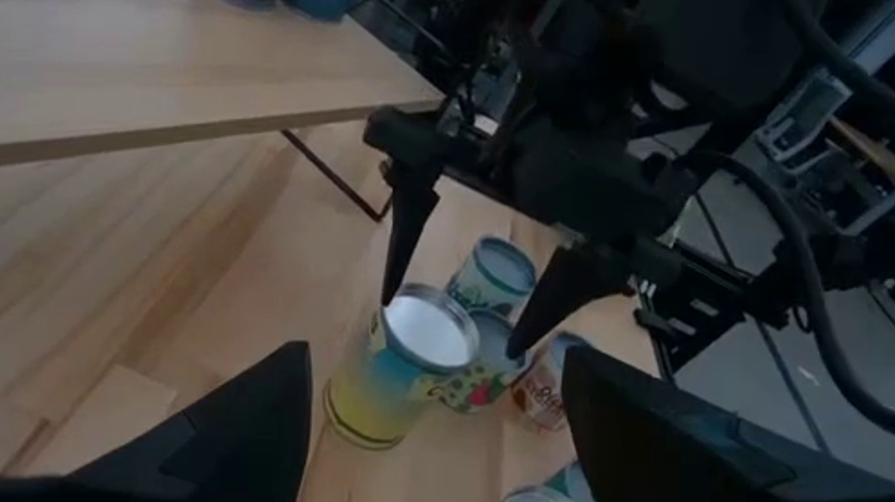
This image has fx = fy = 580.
In pixel coordinates where y counts downward from the top row, which of the smaller blue-grey topped can @ <494, 279> or the silver-topped can @ <474, 387> has the larger y value? -> the silver-topped can
Should the gripper head left in the camera's view if it wants to get sideways closer to the smaller blue-grey topped can @ <494, 279>? -> no
